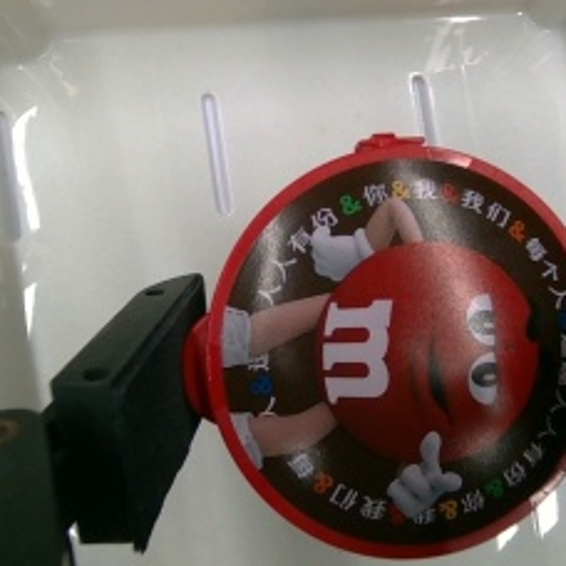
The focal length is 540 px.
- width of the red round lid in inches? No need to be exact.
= 2
